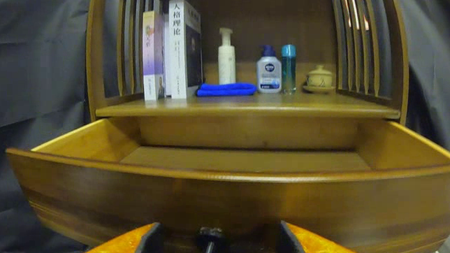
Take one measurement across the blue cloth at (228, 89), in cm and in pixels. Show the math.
True span ≈ 13.0 cm
Opposite edges: (197, 90), (255, 89)
Span in the image = sqrt((255 - 197)^2 + (90 - 89)^2) = 58 px
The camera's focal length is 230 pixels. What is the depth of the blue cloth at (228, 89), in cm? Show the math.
Distance = focal length * true span / span in the image = 230 * 13.0 / 58 = 51.6 cm
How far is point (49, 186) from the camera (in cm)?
18.0
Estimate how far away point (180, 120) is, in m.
0.458
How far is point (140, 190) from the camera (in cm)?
15.6
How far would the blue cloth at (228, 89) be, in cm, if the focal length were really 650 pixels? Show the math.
Distance = focal length * true span / span in the image = 650 * 13.0 / 58 = 145.7 cm
